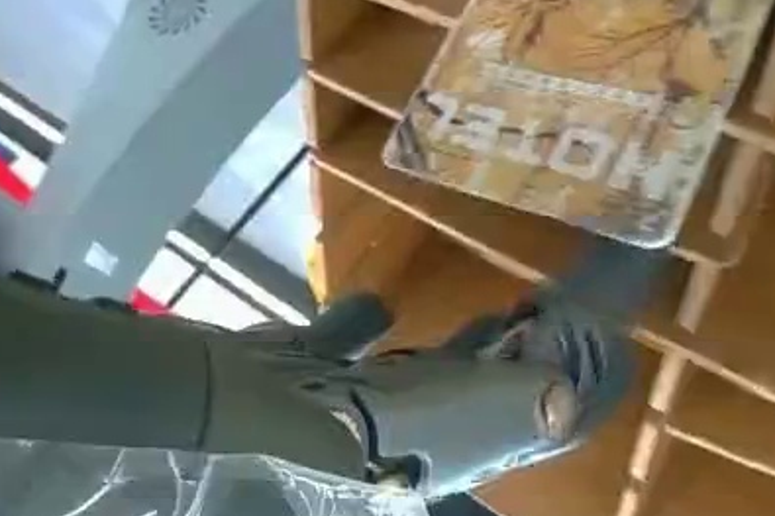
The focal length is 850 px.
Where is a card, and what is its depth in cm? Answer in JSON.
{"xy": [585, 75], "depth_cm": 15.0}
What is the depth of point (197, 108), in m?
1.275
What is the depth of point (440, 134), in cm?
14.7
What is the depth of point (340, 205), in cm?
22.9
